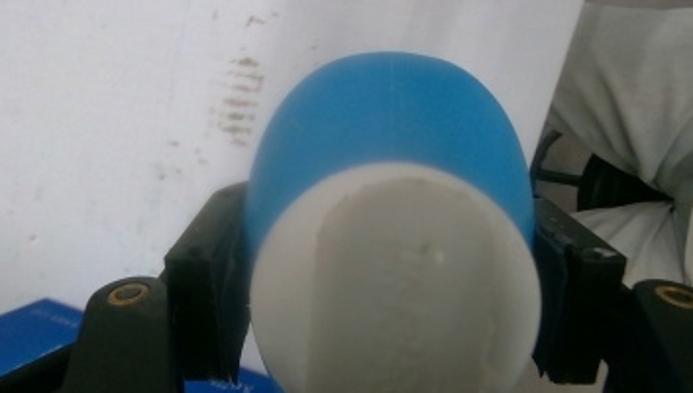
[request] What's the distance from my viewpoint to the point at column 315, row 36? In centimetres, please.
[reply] about 34 centimetres
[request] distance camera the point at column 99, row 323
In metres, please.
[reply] about 0.06 metres
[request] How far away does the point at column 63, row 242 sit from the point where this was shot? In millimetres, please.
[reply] about 388 millimetres
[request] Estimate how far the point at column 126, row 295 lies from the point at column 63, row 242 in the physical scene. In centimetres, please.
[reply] about 39 centimetres
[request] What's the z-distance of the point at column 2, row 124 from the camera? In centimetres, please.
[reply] about 38 centimetres
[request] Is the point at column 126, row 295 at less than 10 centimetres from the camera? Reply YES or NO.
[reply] YES
